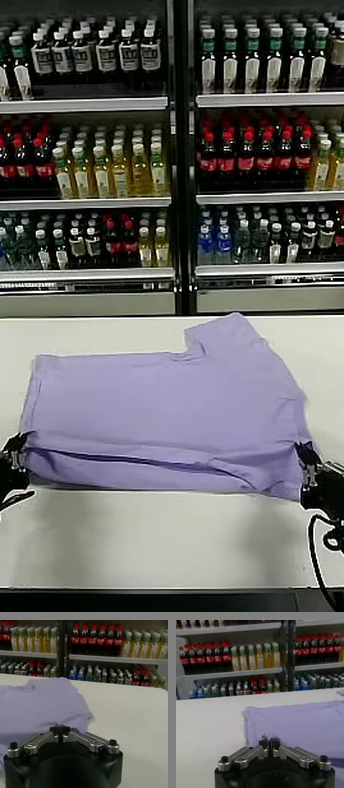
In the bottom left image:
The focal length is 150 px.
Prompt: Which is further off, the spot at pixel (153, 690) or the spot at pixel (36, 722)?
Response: It's the spot at pixel (153, 690).

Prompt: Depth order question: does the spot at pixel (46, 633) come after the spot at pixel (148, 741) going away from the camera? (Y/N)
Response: Y

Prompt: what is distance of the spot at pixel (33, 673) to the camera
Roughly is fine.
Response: Depth: 142 cm.

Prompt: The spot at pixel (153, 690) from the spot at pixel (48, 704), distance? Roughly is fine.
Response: Around 38 cm, point to point.

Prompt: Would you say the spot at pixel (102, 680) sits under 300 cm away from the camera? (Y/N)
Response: Y

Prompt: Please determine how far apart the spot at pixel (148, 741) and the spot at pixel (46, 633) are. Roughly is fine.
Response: They're about 126 cm apart.

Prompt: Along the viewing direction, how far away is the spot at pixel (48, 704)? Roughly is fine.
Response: 43 cm from the camera.

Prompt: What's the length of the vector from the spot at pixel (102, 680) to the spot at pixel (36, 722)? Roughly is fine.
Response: The distance is about 115 cm.

